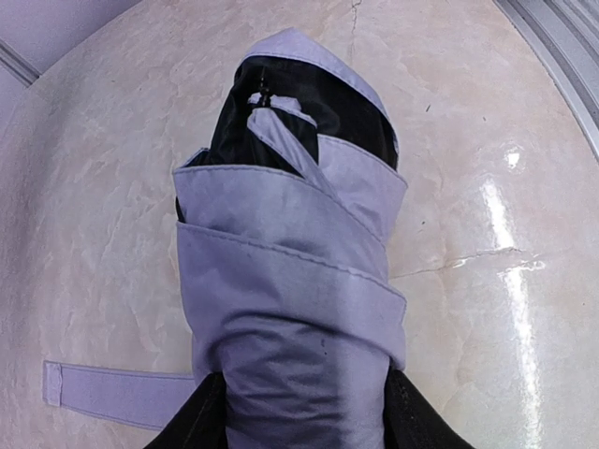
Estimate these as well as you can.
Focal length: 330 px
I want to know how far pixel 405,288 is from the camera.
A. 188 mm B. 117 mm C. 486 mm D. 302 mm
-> B
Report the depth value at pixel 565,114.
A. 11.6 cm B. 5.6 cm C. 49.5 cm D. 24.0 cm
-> A
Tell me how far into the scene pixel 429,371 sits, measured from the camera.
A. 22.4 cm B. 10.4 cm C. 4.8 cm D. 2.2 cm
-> B
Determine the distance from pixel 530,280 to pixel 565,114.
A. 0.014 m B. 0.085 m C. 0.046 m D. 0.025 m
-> B
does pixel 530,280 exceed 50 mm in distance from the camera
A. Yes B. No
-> A
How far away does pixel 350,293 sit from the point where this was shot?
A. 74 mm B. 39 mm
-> A
